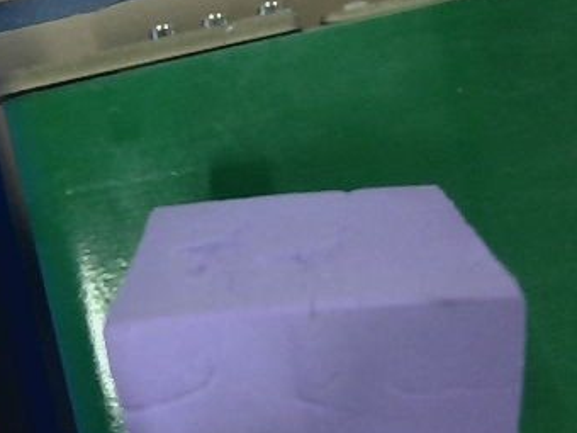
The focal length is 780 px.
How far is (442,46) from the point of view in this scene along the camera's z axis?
0.630ft

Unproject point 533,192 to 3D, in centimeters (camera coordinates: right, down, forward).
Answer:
(6.0, -0.6, 19.5)

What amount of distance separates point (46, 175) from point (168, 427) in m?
0.091

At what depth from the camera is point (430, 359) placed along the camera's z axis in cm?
12.5

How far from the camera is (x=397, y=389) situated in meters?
0.128

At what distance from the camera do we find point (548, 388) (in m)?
0.198

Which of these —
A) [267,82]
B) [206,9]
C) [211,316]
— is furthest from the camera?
[206,9]

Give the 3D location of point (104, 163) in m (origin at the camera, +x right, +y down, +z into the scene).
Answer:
(-0.046, -0.013, 0.195)

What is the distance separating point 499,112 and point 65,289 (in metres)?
0.117

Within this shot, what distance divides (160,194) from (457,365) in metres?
0.096

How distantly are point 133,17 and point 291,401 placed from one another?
0.561 feet

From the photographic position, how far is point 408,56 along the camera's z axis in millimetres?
192

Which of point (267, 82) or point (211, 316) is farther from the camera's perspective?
point (267, 82)

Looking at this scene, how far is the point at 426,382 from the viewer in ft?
0.416

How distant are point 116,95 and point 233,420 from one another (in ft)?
0.316

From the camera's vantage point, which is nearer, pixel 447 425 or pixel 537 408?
pixel 447 425

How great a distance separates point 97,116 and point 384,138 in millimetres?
72

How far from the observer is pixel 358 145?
7.63 inches

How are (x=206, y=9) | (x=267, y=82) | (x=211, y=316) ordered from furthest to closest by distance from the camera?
(x=206, y=9), (x=267, y=82), (x=211, y=316)

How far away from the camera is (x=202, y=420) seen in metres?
0.128

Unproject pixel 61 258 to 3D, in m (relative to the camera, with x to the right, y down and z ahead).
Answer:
(-0.058, 0.011, 0.199)

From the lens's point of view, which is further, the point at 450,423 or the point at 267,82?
the point at 267,82

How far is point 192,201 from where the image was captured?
0.196 metres
